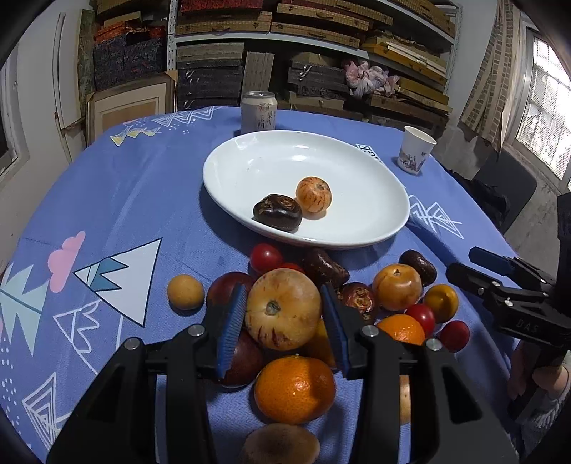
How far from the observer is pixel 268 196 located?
0.680 ft

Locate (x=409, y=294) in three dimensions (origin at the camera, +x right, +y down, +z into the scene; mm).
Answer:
(103, 48, 151)

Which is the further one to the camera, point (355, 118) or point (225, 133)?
point (355, 118)

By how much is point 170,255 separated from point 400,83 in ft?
5.119

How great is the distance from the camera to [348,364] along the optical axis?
62mm

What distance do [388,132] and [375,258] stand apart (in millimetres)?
527

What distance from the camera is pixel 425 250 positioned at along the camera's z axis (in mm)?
232

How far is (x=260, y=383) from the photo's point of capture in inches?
3.87

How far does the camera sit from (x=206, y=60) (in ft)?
2.965

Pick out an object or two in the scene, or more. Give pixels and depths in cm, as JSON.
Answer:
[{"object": "mandarin", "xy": [294, 389], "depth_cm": 9.0}, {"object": "drink can", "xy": [259, 112], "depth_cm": 33.7}, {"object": "small yellow fruit", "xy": [186, 292], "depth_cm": 14.4}, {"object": "white plate", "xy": [250, 168], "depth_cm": 29.0}]

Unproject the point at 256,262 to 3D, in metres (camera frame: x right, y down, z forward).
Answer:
(-0.020, 0.021, 0.174)

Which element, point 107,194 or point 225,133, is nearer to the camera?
point 107,194

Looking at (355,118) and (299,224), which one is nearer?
(299,224)

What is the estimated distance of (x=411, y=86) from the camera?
1.017m

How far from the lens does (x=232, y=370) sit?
4.12 inches

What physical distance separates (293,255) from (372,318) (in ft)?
0.292

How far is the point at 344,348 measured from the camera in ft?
0.226

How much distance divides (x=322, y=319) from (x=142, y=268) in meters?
0.161
